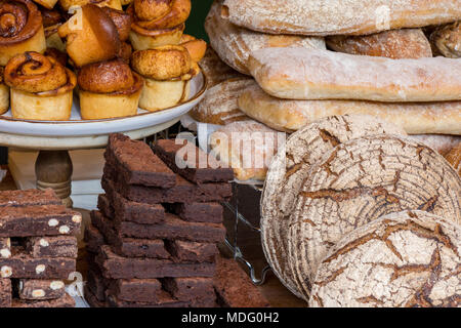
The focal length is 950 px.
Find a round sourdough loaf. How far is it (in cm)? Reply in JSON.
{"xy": [295, 174], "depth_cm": 113.7}
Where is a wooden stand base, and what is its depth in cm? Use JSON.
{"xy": [55, 173], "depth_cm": 122.6}
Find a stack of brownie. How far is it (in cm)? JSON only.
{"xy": [157, 227], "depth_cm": 101.6}
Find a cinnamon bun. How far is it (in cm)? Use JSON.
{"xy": [39, 87], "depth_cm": 110.6}
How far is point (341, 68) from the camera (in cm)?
121.2
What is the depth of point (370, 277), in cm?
96.3
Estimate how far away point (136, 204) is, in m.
1.001
